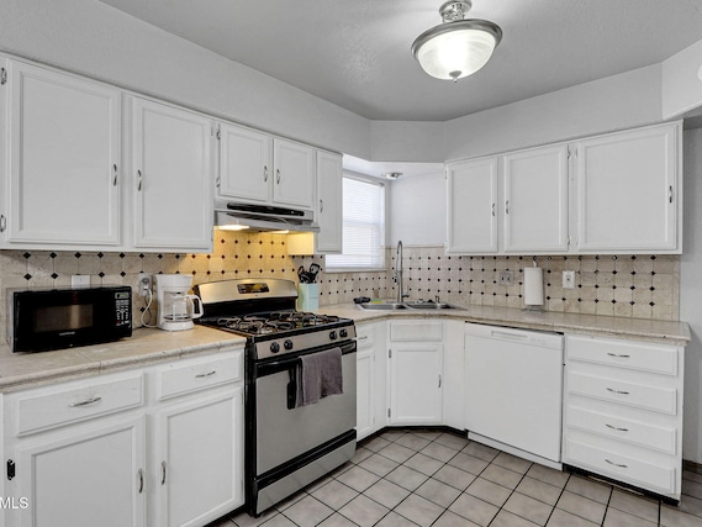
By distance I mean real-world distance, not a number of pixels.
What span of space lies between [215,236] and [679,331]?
2.88 metres

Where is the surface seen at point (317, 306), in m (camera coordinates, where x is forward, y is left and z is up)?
(3.16, 0.28, -0.35)

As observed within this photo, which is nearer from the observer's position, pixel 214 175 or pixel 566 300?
pixel 214 175

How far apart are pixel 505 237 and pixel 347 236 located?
1.39 meters

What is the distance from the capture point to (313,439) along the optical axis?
2292mm

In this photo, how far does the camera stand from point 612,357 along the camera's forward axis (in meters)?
2.33

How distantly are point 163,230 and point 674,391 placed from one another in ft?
9.53

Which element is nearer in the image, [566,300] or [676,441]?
[676,441]

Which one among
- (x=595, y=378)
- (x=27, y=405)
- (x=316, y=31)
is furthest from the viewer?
(x=595, y=378)

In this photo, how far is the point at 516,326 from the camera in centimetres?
268

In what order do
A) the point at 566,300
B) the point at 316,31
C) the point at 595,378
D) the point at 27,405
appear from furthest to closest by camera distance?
the point at 566,300, the point at 595,378, the point at 316,31, the point at 27,405

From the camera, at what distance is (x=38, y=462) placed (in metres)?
1.38

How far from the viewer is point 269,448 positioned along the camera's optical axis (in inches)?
80.7

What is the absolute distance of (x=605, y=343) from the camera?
2356mm

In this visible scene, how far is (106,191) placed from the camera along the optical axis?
1.84 meters

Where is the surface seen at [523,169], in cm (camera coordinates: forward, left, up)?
(294, -129, 70)

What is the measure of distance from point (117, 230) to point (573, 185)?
2852 mm

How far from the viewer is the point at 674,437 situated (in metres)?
2.15

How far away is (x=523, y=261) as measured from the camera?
3260 mm

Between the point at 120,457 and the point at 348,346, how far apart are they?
1.36m

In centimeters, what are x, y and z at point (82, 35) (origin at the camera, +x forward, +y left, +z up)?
(172, 124, 105)

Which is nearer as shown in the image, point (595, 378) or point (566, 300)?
point (595, 378)

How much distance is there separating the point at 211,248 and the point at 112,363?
89cm
